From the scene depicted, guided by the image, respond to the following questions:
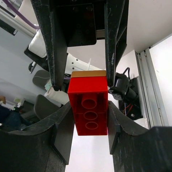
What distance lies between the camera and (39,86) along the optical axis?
2955 mm

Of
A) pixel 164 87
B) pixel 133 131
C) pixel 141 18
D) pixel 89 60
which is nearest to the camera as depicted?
pixel 133 131

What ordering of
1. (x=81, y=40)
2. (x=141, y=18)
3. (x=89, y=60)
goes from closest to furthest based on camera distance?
(x=81, y=40) → (x=141, y=18) → (x=89, y=60)

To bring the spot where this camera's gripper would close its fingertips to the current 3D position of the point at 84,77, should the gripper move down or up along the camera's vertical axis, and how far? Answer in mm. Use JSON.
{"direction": "up", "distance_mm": 25}

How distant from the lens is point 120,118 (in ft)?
0.304

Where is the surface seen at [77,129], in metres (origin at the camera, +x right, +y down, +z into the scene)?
(-0.008, 0.043, 0.142)

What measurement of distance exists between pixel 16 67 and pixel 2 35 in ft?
1.903

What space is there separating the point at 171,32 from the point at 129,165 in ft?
2.455

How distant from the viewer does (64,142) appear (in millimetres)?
98

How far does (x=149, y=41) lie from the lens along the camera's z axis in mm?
696

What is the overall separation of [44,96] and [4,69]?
3.647ft

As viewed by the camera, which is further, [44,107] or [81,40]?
[44,107]

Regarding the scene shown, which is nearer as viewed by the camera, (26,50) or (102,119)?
(102,119)

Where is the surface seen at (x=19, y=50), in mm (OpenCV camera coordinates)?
(-1224, -656, 2690)

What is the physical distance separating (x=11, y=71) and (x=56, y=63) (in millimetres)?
2901

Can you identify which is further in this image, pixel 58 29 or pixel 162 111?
pixel 162 111

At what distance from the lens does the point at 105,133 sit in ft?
0.473

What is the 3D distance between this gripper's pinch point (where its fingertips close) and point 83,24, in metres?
0.093

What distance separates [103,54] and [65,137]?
2.443 ft

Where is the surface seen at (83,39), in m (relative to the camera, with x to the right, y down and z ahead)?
(-0.003, -0.059, 0.180)

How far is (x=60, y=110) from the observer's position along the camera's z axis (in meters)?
0.112

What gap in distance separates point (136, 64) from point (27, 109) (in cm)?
263.3

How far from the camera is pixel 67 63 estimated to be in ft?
1.600

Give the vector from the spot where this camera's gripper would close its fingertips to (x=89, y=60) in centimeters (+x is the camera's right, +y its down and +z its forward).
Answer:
(1.6, -17.6, 70.6)

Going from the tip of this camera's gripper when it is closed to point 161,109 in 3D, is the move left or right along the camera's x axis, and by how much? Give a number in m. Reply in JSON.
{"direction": "right", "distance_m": 0.258}

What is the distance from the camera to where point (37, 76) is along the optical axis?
2904mm

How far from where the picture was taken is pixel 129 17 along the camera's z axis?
2.058 ft
